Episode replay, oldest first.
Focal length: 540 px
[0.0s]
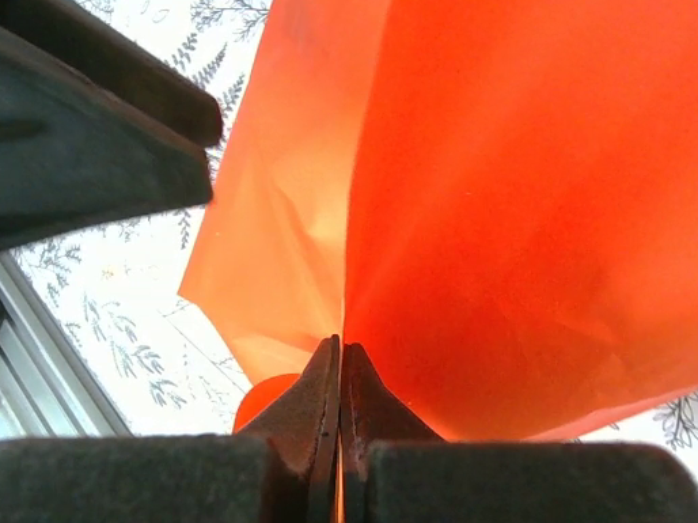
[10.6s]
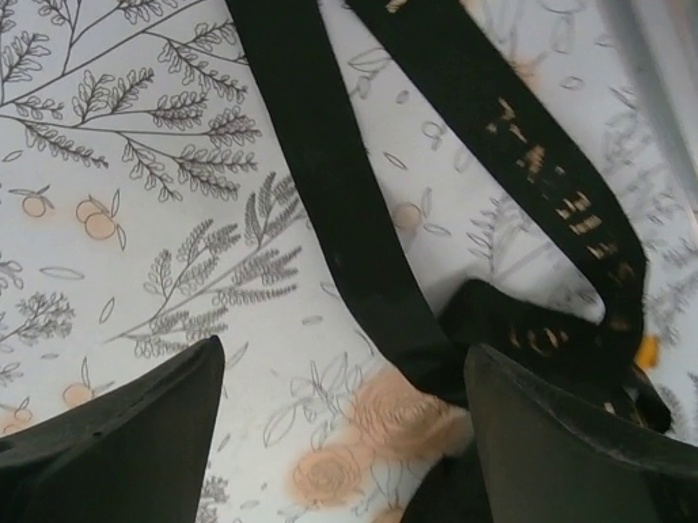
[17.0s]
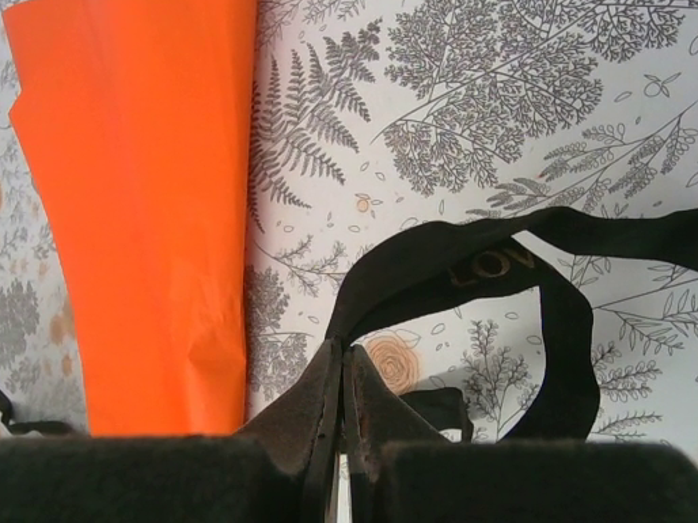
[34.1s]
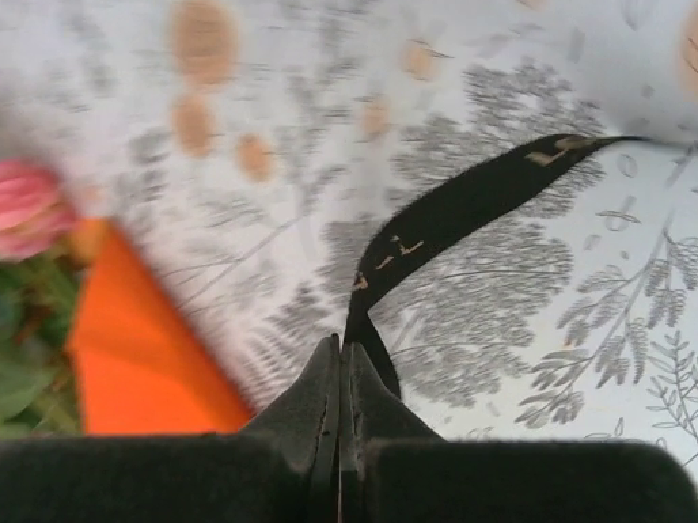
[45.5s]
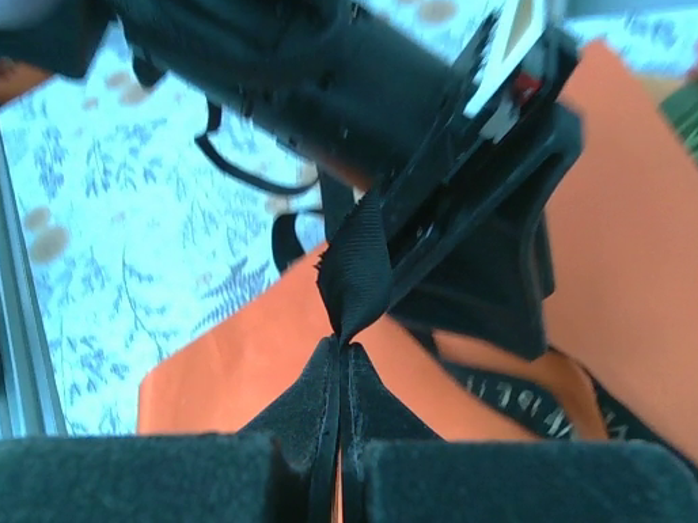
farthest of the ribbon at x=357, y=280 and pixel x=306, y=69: pixel x=306, y=69
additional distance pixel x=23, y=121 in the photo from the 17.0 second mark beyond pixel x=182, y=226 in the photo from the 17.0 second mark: 106 mm
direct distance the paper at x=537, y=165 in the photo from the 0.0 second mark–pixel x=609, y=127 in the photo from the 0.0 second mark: 23 mm
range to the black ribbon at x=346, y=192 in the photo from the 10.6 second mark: 171 mm
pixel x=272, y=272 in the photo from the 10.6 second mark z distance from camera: 181 mm
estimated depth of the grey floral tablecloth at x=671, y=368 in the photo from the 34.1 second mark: 195 mm
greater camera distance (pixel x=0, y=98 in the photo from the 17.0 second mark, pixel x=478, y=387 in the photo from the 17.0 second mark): pixel x=0, y=98 in the photo from the 17.0 second mark
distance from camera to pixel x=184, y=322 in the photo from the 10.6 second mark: 184 mm
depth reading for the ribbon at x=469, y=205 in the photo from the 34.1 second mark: 208 mm
